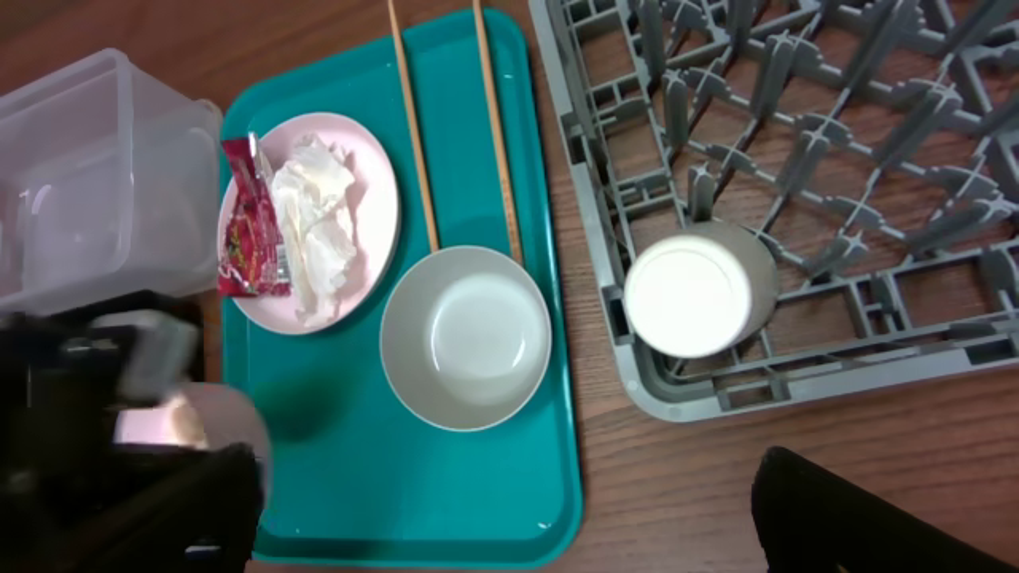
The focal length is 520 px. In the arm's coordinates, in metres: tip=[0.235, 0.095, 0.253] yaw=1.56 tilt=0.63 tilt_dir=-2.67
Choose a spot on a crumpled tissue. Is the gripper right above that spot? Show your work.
Crumpled tissue: at (316, 215)
Spot straight below the gripper: (633, 381)
Error right in the picture ≈ -0.253 m
Error up in the picture ≈ 0.129 m
Picture right, in the arm's axes = (cos(yaw), sin(yaw)) = (cos(1.56), sin(1.56)) = (0.011, 1.000)
Picture up, in the arm's axes = (-sin(yaw), cos(yaw)) = (-1.000, 0.011)
Move = error right · picture right + error up · picture up = -0.253 · (0.011, 1.000) + 0.129 · (-1.000, 0.011) = (-0.132, -0.252) m
Goal = tip + move = (0.235, 0.095) + (-0.132, -0.252) = (0.103, -0.157) m
Distance to move = √((-0.132)² + (-0.252)²) = 0.284 m
Lined up (within 0.02 m)? 0.284 ≥ 0.02, so no
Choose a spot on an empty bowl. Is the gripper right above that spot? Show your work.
Empty bowl: at (464, 338)
Spot straight below the gripper: (633, 381)
Error right in the picture ≈ -0.120 m
Error up in the picture ≈ 0.029 m
Picture right, in the arm's axes = (cos(yaw), sin(yaw)) = (cos(1.56), sin(1.56)) = (0.011, 1.000)
Picture up, in the arm's axes = (-sin(yaw), cos(yaw)) = (-1.000, 0.011)
Move = error right · picture right + error up · picture up = -0.120 · (0.011, 1.000) + 0.029 · (-1.000, 0.011) = (-0.030, -0.120) m
Goal = tip + move = (0.235, 0.095) + (-0.030, -0.120) = (0.205, -0.025) m
Distance to move = √((-0.030)² + (-0.120)²) = 0.124 m
Lined up (within 0.02 m)? 0.124 ≥ 0.02, so no
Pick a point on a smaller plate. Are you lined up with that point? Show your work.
Smaller plate: at (370, 172)
Spot straight below the gripper: (633, 381)
Error right in the picture ≈ -0.206 m
Error up in the picture ≈ 0.163 m
Picture right, in the arm's axes = (cos(yaw), sin(yaw)) = (cos(1.56), sin(1.56)) = (0.011, 1.000)
Picture up, in the arm's axes = (-sin(yaw), cos(yaw)) = (-1.000, 0.011)
Move = error right · picture right + error up · picture up = -0.206 · (0.011, 1.000) + 0.163 · (-1.000, 0.011) = (-0.165, -0.204) m
Goal = tip + move = (0.235, 0.095) + (-0.165, -0.204) = (0.070, -0.109) m
Distance to move = √((-0.165)² + (-0.204)²) = 0.262 m
Lined up (within 0.02 m)? 0.262 ≥ 0.02, so no
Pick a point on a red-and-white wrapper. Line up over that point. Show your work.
Red-and-white wrapper: at (247, 223)
Spot straight below the gripper: (633, 381)
Error right in the picture ≈ -0.316 m
Error up in the picture ≈ 0.125 m
Picture right, in the arm's axes = (cos(yaw), sin(yaw)) = (cos(1.56), sin(1.56)) = (0.011, 1.000)
Picture up, in the arm's axes = (-sin(yaw), cos(yaw)) = (-1.000, 0.011)
Move = error right · picture right + error up · picture up = -0.316 · (0.011, 1.000) + 0.125 · (-1.000, 0.011) = (-0.128, -0.315) m
Goal = tip + move = (0.235, 0.095) + (-0.128, -0.315) = (0.107, -0.220) m
Distance to move = √((-0.128)² + (-0.315)²) = 0.340 m
Lined up before the move (within 0.02 m)? 0.340 ≥ 0.02, so no
